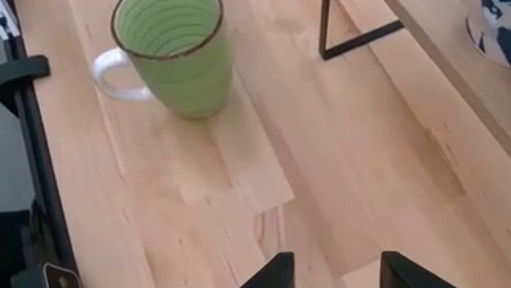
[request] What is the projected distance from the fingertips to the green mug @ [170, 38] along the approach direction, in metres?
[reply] Around 0.310 metres forward.
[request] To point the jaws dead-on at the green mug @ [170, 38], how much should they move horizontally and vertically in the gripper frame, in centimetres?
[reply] The gripper should go 12.8 centimetres left and 5.2 centimetres up.
